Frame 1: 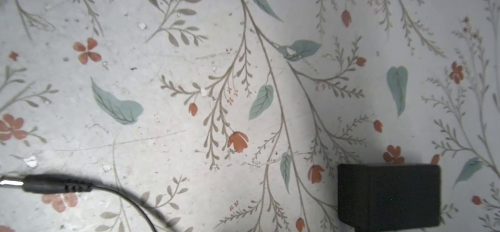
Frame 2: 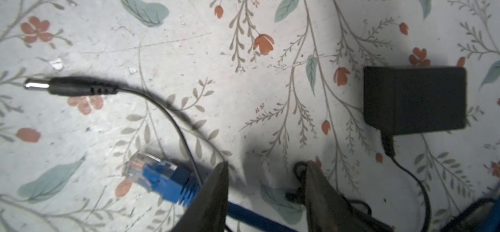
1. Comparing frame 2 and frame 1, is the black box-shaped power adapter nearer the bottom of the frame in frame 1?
yes
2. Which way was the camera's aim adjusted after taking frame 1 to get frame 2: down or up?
down
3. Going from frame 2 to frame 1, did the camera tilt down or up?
up
